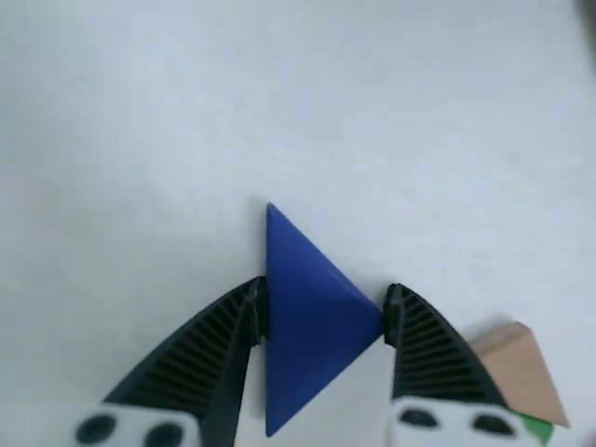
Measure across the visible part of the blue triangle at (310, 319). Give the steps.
Real size ≈ 3.4 cm
Opposite edges: (267, 319), (382, 319)
Size in pixels = 382 − 267 = 115 px
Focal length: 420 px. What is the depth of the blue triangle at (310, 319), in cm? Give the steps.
Distance = focal length × real size / size in pixels = 420 × 3.4 / 115 = 12.4 cm
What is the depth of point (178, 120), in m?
0.12
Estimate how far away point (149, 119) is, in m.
0.12
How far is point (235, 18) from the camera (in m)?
0.12
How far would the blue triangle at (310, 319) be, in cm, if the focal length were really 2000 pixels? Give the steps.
Distance = focal length × real size / size in pixels = 2000 × 3.4 / 115 = 59.1 cm
